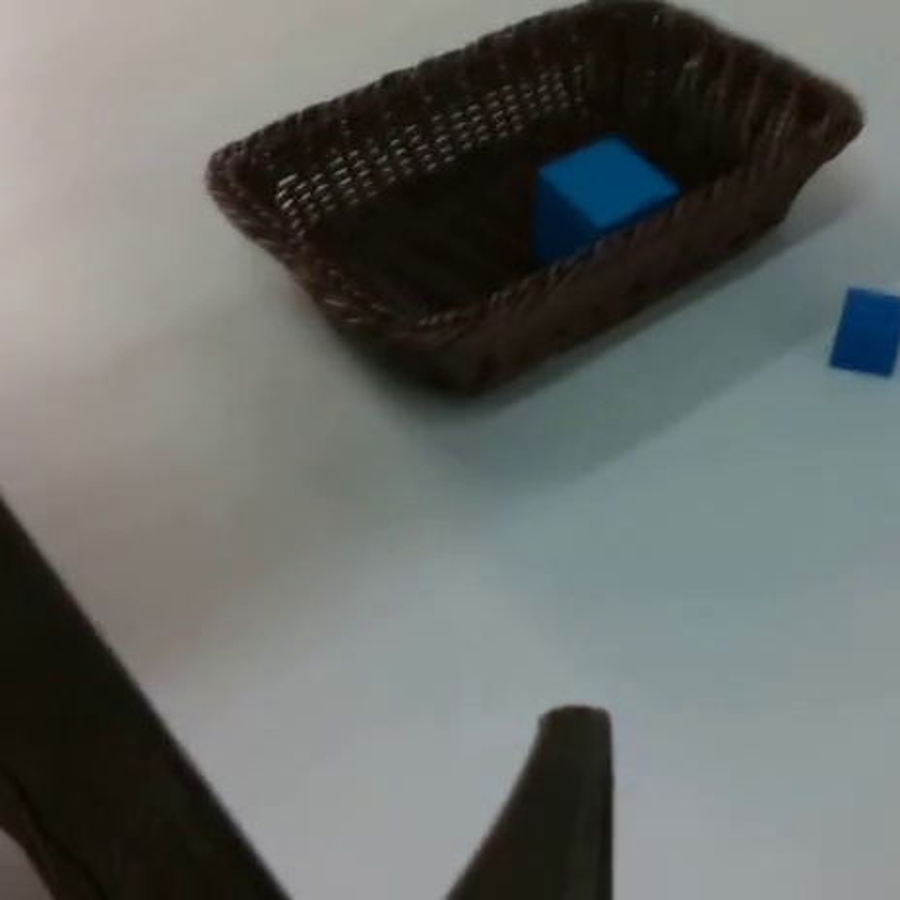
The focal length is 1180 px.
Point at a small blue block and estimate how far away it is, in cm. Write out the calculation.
Position in the image: (866, 334)
Edges: (861, 372), (877, 292)
Size in the image = sqrt((877 - 861)**2 + (372 - 292)**2) = 82 px
Physical size ~ 3.8 cm
Depth = focal length * physical size / size in the image = 1180 * 3.8 / 82 = 54.7 cm
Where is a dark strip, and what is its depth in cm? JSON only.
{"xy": [33, 747], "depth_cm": 122.5}
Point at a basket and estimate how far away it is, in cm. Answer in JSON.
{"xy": [437, 338], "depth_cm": 48.2}
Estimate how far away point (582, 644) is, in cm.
45.8
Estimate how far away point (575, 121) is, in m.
0.69
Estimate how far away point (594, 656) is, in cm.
45.4
